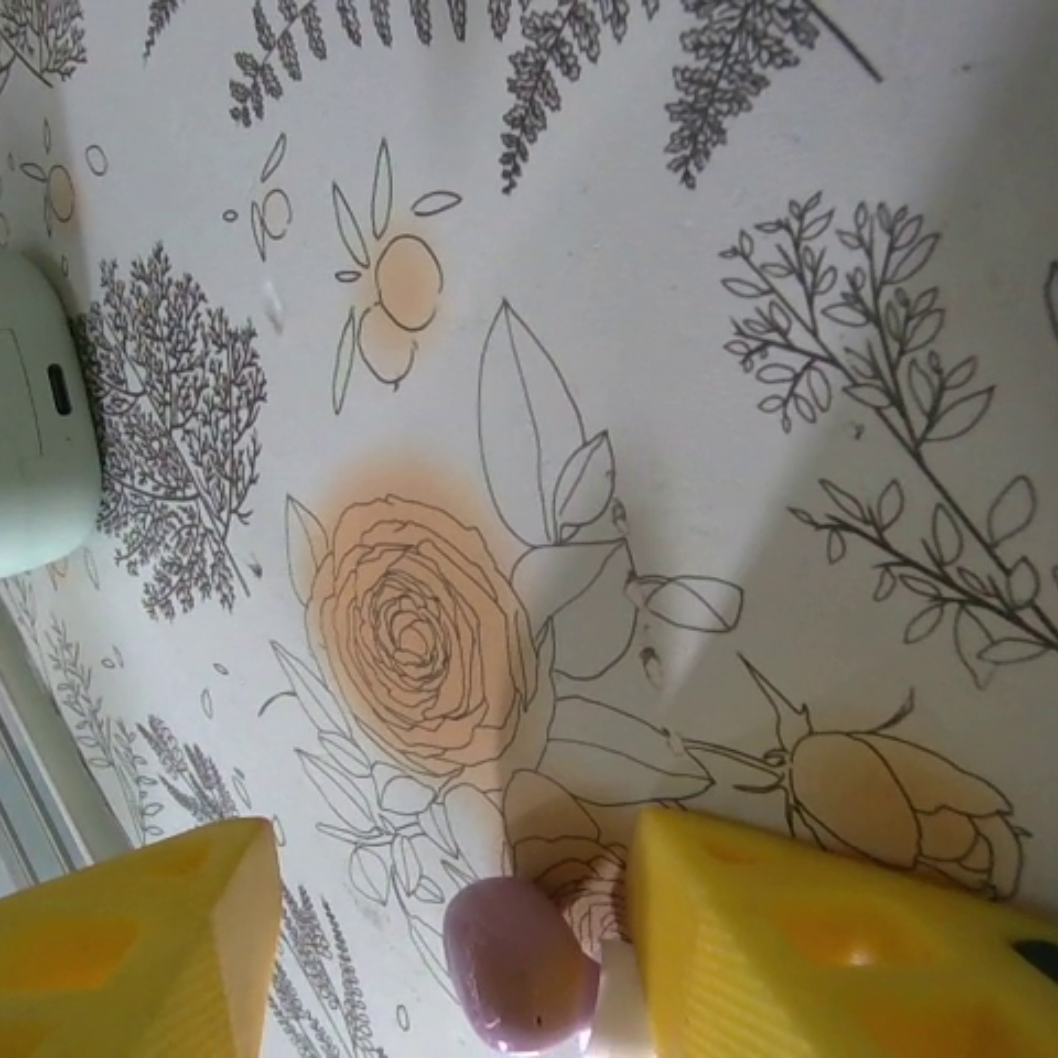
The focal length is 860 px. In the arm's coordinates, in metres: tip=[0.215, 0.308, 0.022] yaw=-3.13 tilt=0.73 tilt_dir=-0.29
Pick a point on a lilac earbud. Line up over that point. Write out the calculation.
Lilac earbud: at (521, 970)
Going straight down, the gripper lands at: (530, 803)
Error right in the image ≈ 0.007 m
Error up in the image ≈ -0.012 m
Image right, in the arm's axes = (cos(yaw), sin(yaw)) = (cos(-3.13), sin(-3.13)) = (-1.000, -0.012)
Image up, in the arm's axes = (-sin(yaw), cos(yaw)) = (0.012, -1.000)
Move = error right · image right + error up · image up = 0.007 · (-1.000, -0.012) + (-0.012) · (0.012, -1.000) = (-0.007, 0.012) m
Target = tip + move = (0.215, 0.308) + (-0.007, 0.012) = (0.208, 0.320) m
Length of the move = √((-0.007)² + 0.012²) = 0.014 m
Lined up to begin with (within 0.02 m)? 0.014 < 0.02, so yes
